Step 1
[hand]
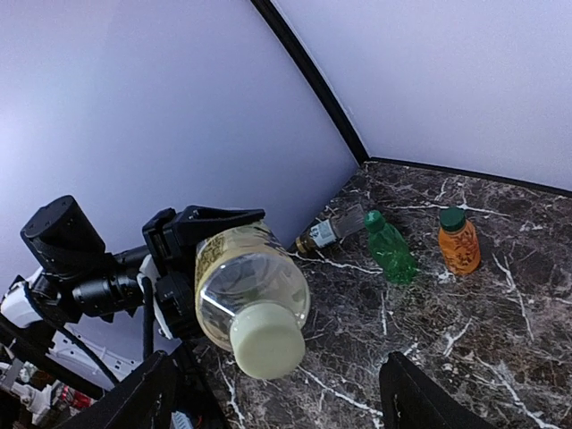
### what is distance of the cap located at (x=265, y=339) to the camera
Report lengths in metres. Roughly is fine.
0.11

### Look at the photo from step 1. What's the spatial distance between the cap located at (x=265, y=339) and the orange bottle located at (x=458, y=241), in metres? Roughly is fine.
0.39

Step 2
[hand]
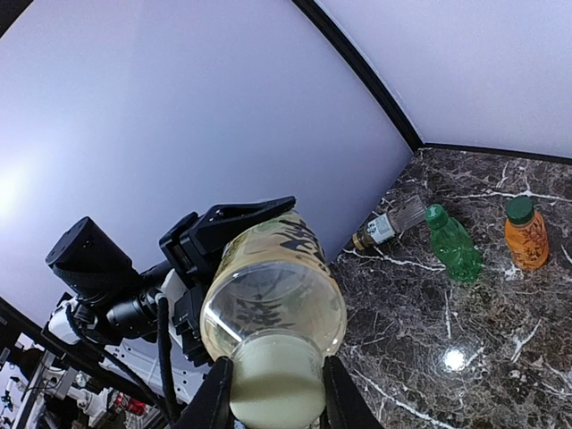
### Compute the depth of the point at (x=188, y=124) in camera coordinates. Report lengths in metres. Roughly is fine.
0.59

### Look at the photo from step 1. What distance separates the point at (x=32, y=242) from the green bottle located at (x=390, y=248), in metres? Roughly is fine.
0.46

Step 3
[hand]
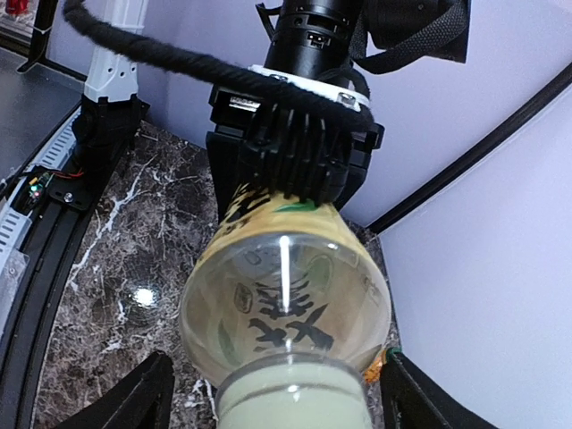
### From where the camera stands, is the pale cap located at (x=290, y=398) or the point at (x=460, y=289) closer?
pale cap located at (x=290, y=398)

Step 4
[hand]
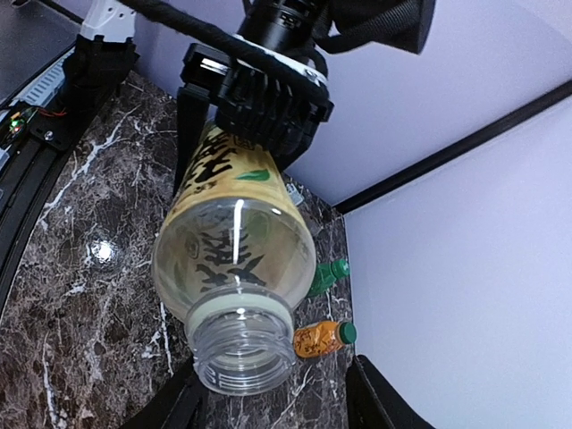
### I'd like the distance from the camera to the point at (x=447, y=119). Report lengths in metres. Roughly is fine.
0.67

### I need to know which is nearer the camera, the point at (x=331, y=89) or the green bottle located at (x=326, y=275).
green bottle located at (x=326, y=275)

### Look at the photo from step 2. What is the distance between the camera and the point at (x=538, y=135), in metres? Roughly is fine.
0.43

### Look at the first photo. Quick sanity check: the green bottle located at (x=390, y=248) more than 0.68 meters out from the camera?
no

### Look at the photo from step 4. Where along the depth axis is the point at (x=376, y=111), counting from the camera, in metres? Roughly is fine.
0.66

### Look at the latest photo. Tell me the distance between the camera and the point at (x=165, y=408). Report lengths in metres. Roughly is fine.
0.06

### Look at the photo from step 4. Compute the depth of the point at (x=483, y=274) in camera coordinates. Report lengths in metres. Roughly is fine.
0.57

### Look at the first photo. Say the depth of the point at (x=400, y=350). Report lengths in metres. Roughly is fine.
0.42

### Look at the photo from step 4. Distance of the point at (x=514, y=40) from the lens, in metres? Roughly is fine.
0.46

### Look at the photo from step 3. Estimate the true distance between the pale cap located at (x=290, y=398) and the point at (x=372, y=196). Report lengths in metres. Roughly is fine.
0.83

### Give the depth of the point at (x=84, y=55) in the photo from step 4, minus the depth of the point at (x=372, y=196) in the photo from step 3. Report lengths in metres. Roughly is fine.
-0.53

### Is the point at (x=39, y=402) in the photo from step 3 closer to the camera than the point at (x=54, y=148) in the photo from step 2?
yes

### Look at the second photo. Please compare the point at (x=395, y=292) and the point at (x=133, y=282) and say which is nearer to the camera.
point at (x=133, y=282)

